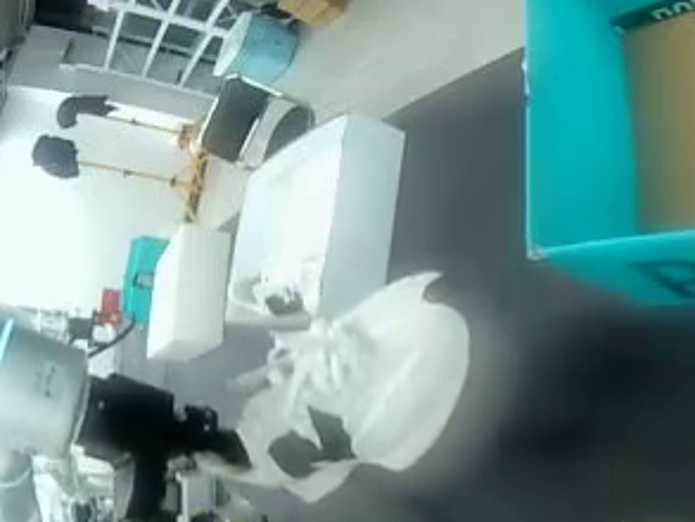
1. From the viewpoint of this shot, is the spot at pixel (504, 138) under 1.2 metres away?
Yes.
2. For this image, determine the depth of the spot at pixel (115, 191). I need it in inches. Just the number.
170.4
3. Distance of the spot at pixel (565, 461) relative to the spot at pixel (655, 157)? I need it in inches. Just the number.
11.1
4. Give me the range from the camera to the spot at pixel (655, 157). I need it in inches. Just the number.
14.4
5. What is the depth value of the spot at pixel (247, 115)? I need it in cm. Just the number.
177.3
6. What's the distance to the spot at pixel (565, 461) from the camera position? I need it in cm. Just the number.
38.4
